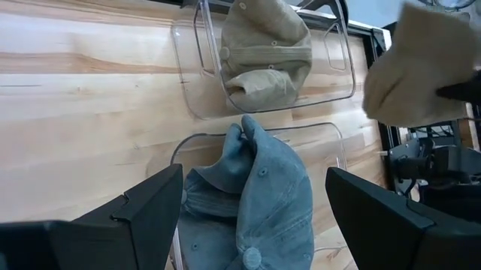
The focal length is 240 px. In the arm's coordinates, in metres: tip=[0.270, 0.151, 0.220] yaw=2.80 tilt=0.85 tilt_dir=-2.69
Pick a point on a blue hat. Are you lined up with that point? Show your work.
Blue hat: at (263, 202)
Spot straight below the gripper: (132, 186)
Error right in the image ≈ 0.076 m
Error up in the image ≈ -0.016 m
Image right, in the arm's axes = (cos(yaw), sin(yaw)) = (cos(2.80), sin(2.80)) = (-0.942, 0.335)
Image up, in the arm's axes = (-sin(yaw), cos(yaw)) = (-0.335, -0.942)
Move = error right × image right + error up × image up = 0.076 × (-0.942, 0.335) + (-0.016) × (-0.335, -0.942) = (-0.066, 0.041) m
New position = tip + move = (0.270, 0.151) + (-0.066, 0.041) = (0.204, 0.192) m
Distance to move = √((-0.066)² + 0.041²) = 0.078 m
Lined up (within 0.02 m)? 0.078 ≥ 0.02, so no
